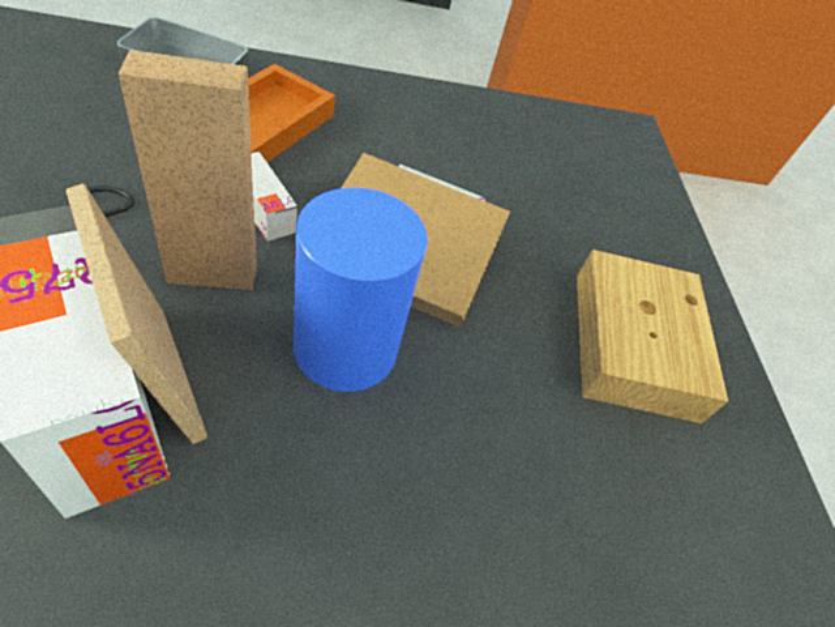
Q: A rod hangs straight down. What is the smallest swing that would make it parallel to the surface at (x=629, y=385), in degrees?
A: roughly 1°
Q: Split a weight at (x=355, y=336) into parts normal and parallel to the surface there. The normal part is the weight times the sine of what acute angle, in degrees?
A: roughly 0°
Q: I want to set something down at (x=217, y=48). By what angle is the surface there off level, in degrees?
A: roughly 90°
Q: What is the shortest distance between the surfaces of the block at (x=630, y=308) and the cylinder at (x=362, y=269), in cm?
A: roughly 10.5 cm
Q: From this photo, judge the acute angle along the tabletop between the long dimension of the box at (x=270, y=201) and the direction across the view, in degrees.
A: roughly 57°
